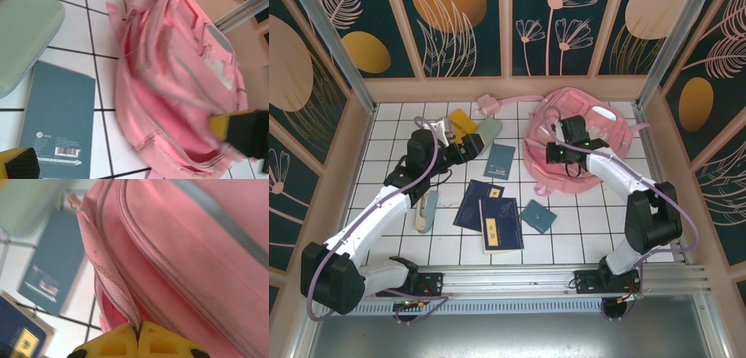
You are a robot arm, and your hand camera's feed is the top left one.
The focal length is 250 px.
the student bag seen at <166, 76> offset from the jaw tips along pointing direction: 289mm
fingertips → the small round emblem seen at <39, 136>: 248mm
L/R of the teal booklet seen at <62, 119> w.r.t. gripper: left
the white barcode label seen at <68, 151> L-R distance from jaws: 110mm to the left
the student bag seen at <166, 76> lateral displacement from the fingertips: 20mm to the right
